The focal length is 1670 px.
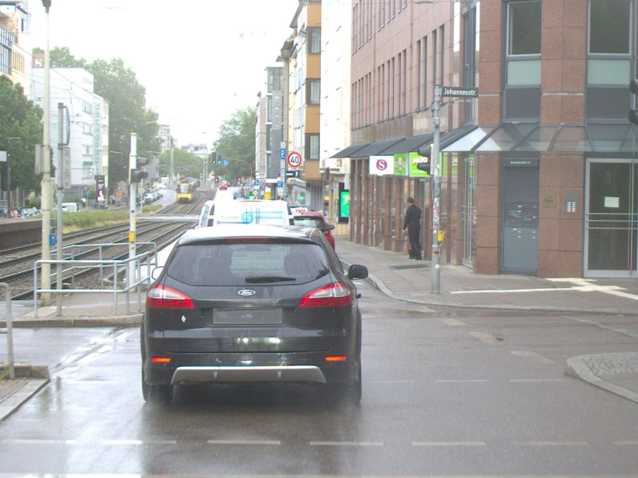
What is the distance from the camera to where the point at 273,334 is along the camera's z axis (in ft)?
41.5

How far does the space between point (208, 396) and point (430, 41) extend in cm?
3633

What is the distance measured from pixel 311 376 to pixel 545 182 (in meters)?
23.6

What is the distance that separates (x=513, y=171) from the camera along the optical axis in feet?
118

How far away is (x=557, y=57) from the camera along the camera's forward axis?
115 feet

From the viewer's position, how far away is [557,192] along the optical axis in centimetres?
3510

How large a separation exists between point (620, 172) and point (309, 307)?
2835cm

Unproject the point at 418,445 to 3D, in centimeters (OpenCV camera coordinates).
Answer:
(69, 142, 1159)

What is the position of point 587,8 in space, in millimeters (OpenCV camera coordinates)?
(5552, -4738, 34674)

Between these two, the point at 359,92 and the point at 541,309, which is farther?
the point at 359,92

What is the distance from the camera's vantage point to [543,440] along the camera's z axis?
11644 mm

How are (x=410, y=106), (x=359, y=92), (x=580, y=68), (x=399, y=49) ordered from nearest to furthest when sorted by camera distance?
(x=580, y=68) → (x=410, y=106) → (x=399, y=49) → (x=359, y=92)

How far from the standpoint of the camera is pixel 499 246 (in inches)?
1420

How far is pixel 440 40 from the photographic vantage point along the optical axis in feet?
153

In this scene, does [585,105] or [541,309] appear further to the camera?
[585,105]

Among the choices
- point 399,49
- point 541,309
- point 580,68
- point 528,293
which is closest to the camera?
point 541,309

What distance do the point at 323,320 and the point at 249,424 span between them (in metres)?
0.96

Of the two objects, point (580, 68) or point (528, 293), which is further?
point (580, 68)

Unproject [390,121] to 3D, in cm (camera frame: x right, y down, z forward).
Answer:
(268, -436, 6268)

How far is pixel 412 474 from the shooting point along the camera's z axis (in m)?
10.2

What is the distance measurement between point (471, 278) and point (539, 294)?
4.32m

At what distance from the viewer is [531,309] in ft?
87.3

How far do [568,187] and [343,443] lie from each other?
2298 centimetres
